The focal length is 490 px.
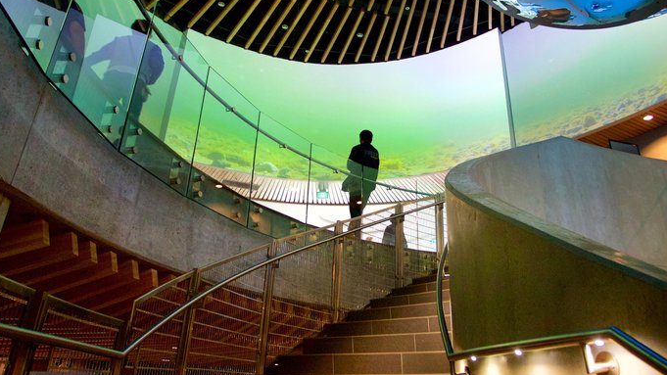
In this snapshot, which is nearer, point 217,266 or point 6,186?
point 6,186

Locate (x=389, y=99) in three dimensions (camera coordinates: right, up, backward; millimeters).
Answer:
(1359, 2111, -11693)

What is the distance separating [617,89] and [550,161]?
4099mm

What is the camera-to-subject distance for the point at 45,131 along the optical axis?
3.19 meters

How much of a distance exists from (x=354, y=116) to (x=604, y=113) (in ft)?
18.5

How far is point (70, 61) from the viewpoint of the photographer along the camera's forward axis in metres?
3.45

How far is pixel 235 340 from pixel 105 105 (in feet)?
8.79

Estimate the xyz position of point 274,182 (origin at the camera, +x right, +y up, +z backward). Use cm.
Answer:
(-68, 6, -609)

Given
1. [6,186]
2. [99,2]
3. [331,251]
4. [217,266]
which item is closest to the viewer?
[6,186]

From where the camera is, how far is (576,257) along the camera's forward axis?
1.66 meters

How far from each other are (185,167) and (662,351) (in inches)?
169

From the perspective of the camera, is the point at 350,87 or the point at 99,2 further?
the point at 350,87

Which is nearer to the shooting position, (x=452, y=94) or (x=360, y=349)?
(x=360, y=349)

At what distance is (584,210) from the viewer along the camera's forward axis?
5.64 meters

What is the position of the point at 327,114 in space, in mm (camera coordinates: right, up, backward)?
(-104, 1758, -11853)

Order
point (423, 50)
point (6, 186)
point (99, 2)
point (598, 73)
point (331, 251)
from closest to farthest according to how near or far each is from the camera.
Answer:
point (6, 186) → point (99, 2) → point (331, 251) → point (598, 73) → point (423, 50)

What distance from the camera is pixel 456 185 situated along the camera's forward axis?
291 centimetres

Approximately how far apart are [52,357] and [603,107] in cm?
909

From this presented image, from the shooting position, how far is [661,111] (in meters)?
8.02

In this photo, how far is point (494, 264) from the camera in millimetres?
2214

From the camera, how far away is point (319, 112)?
11773 millimetres

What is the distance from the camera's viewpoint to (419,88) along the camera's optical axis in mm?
11589

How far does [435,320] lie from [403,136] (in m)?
8.64
